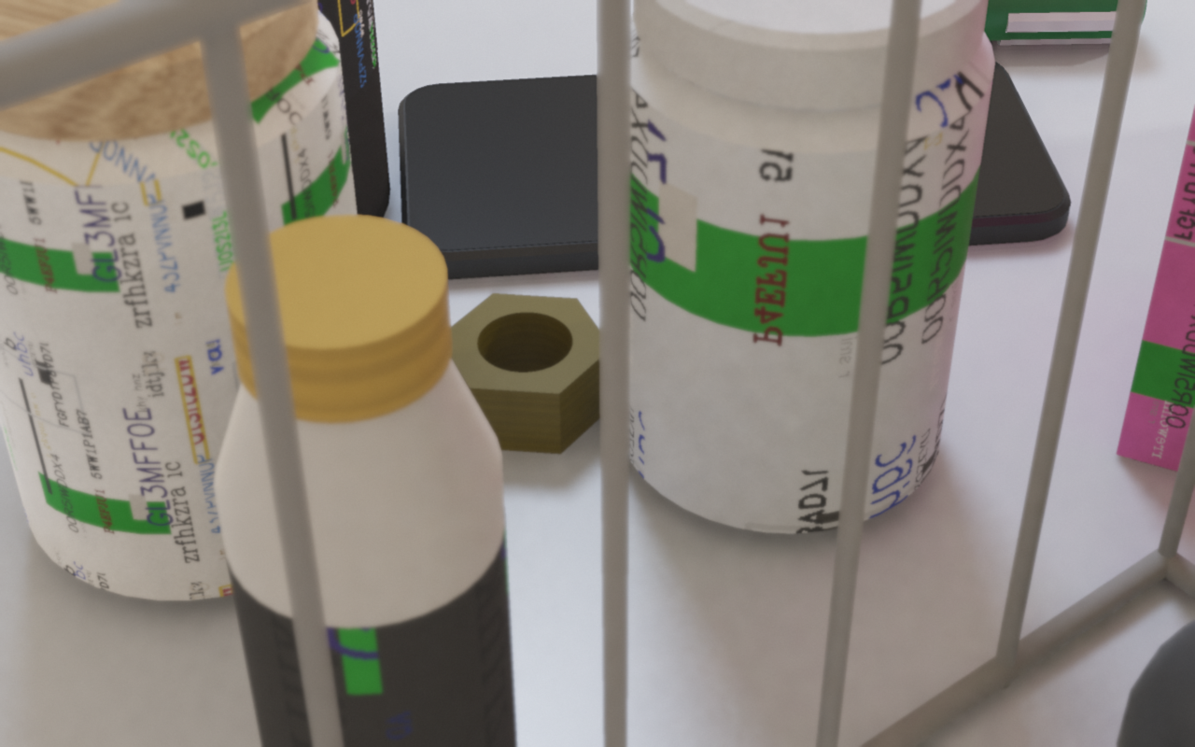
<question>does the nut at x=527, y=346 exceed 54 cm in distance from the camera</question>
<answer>No</answer>
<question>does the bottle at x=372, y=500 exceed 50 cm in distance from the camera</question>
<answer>No</answer>
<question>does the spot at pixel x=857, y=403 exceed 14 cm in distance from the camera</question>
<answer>Yes</answer>
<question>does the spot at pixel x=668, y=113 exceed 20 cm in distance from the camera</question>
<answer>Yes</answer>
